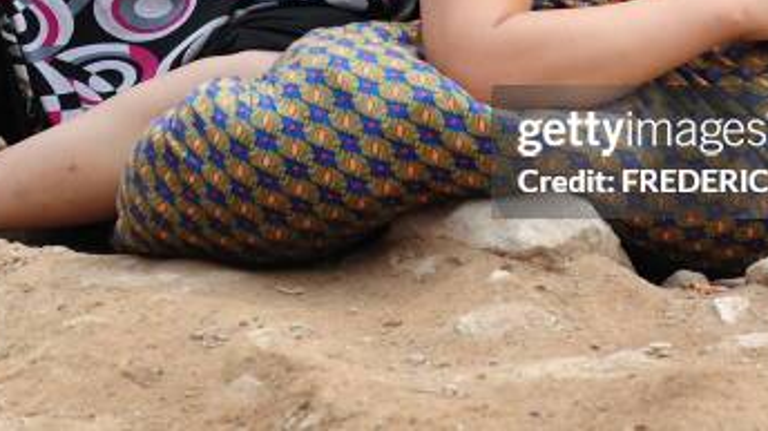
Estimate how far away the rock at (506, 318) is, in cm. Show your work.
Edges: (453, 329), (557, 316)
Physical size ≈ 8.0 cm
Size in pixels = √((557 - 453)² + (329 - 316)²) = 105 px
Focal length ≈ 3880 px
Depth = focal length × physical size / size in pixels = 3880 × 8.0 / 105 = 295.6 cm
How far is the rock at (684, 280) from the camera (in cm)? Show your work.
Edges: (662, 281), (713, 289)
Physical size ≈ 4.1 cm
Size in pixels = √((713 - 662)² + (289 - 281)²) = 52 px
Depth = focal length × physical size / size in pixels = 3880 × 4.1 / 52 = 305.9 cm
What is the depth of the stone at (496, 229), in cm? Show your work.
Edges: (391, 230), (623, 248)
Physical size ≈ 18.5 cm
Size in pixels = √((623 - 391)² + (248 - 230)²) = 233 px
Depth = focal length × physical size / size in pixels = 3880 × 18.5 / 233 = 308.1 cm
